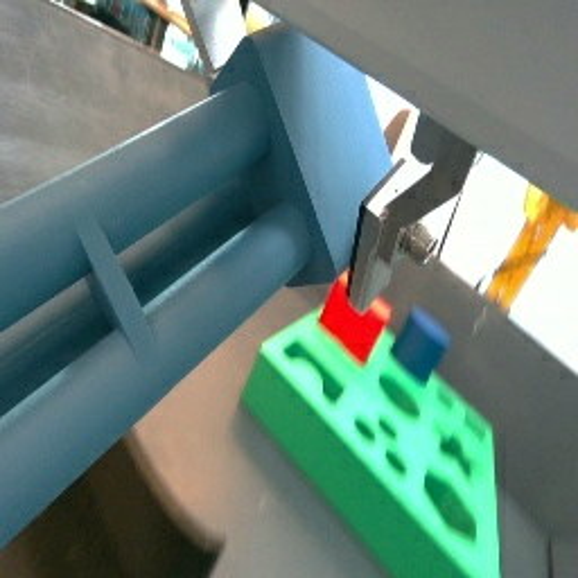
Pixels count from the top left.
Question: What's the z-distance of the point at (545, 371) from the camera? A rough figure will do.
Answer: 0.44 metres.

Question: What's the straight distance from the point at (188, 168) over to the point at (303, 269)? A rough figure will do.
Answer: 0.05 metres.

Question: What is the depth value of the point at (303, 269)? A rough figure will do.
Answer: 0.12 metres.

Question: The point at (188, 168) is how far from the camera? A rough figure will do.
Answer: 0.09 metres.

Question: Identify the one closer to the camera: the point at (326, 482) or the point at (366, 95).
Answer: The point at (366, 95).

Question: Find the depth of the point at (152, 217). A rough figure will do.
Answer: 0.09 metres.

